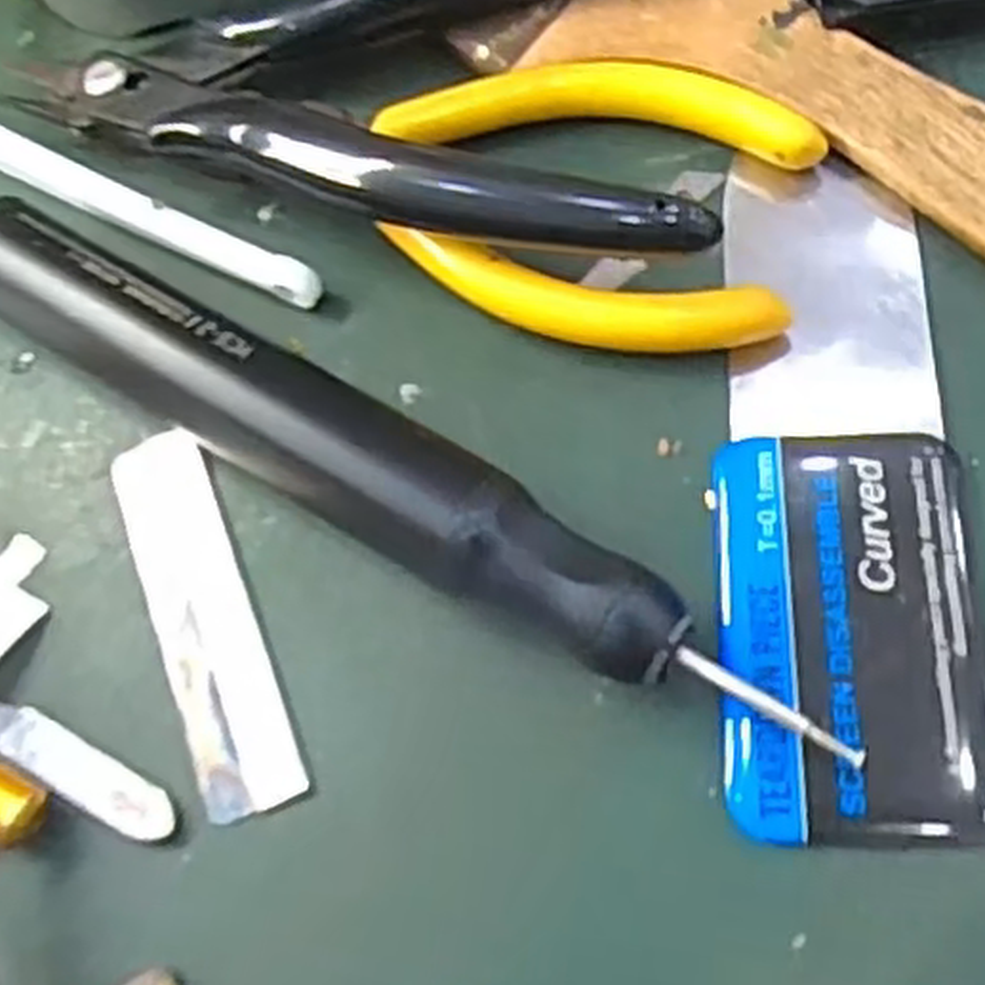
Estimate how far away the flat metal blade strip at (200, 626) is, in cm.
16.9
